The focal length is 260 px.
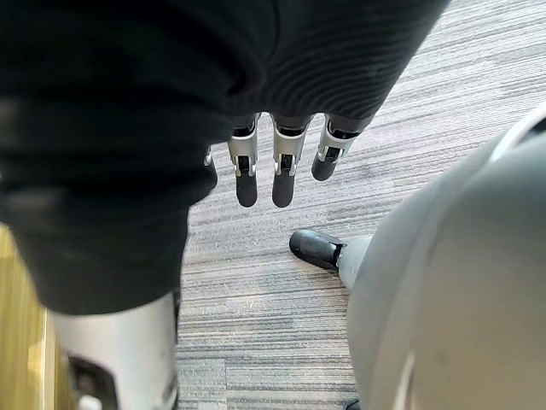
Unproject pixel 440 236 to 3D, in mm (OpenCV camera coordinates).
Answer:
(65, 8, 97)

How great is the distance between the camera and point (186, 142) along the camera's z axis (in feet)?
0.16

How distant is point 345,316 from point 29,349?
1.681 ft

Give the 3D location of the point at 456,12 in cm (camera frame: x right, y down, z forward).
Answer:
(40.2, -42.9, 53.5)

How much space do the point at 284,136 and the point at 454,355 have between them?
0.10 metres

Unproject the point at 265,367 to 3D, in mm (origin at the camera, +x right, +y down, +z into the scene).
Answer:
(0, 315, 540)

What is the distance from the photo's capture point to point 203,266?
61.9 cm

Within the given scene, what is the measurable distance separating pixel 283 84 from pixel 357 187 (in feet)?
1.69

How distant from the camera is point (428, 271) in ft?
0.33

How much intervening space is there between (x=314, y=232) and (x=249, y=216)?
0.16m

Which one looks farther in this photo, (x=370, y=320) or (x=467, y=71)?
(x=467, y=71)

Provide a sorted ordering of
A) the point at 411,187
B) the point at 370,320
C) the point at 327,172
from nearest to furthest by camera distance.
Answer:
the point at 370,320 → the point at 327,172 → the point at 411,187

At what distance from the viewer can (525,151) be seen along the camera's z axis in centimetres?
8.2

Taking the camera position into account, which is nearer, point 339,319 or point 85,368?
point 85,368

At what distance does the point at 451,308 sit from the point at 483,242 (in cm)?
2.4

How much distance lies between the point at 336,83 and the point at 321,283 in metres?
0.51

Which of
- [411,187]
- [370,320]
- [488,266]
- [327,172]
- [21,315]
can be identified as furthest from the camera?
[411,187]

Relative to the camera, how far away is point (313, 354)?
1.691 ft

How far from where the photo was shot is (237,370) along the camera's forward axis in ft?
1.82

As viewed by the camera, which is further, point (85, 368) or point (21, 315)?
point (21, 315)

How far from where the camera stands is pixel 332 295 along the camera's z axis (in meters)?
0.52

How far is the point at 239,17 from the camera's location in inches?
1.58

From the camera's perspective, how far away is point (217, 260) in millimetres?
610
